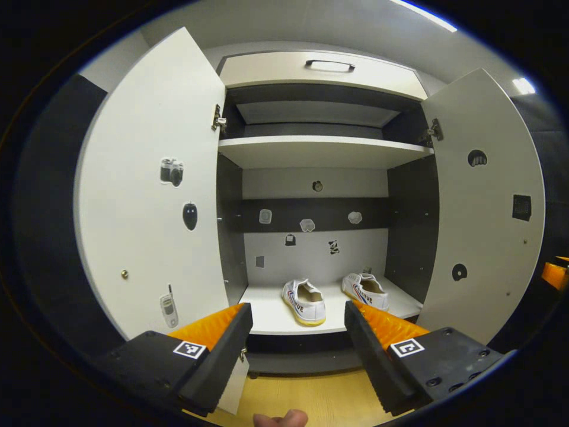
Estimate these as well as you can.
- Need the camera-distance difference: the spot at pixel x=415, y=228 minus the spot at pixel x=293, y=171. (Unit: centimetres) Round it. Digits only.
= -17
